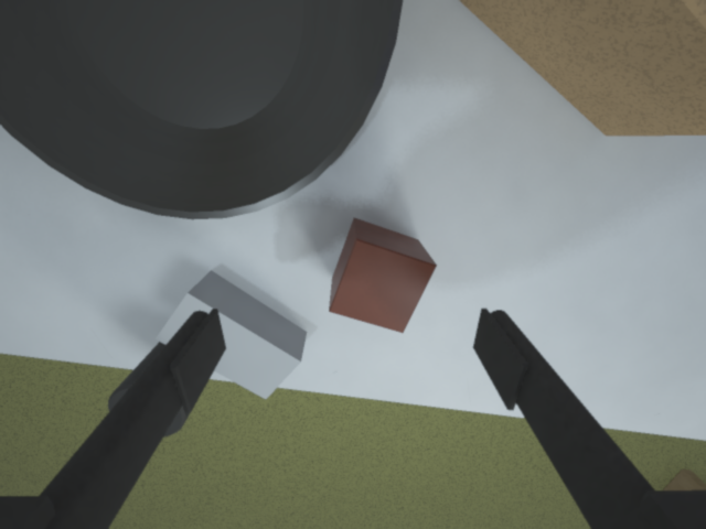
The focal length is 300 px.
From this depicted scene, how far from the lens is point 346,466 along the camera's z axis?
4.108ft

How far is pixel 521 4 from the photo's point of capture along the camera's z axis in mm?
94

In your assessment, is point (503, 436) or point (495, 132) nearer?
point (495, 132)

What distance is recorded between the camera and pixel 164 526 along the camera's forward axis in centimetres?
138.4

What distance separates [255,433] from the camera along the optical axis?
3.822 feet

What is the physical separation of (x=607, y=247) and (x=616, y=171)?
3.8cm

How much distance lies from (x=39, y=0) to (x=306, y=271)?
13.7cm

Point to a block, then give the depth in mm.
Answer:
[380,277], 118 mm

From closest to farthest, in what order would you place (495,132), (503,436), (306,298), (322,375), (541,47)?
(541,47) < (495,132) < (306,298) < (322,375) < (503,436)

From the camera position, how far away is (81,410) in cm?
109.9

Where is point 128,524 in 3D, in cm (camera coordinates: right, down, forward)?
(-102.6, 118.7, 137.2)

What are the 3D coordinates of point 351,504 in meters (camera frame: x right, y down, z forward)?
(-0.007, 1.081, 1.352)

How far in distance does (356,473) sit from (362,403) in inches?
15.60

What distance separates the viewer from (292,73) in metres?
0.12

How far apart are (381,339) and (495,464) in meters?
1.48

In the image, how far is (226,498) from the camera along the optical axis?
4.318 feet

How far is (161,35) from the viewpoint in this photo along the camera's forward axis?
0.364ft
